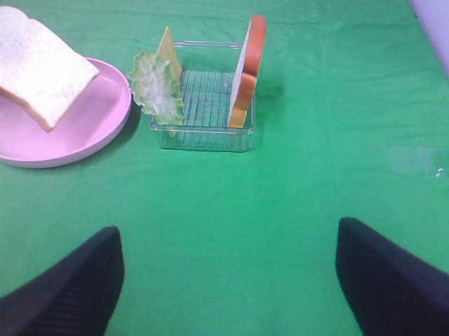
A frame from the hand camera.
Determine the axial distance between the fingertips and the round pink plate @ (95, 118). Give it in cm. 38
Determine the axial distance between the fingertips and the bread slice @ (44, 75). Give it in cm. 34
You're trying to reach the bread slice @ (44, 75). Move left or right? left
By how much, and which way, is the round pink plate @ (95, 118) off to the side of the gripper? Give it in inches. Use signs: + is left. 7
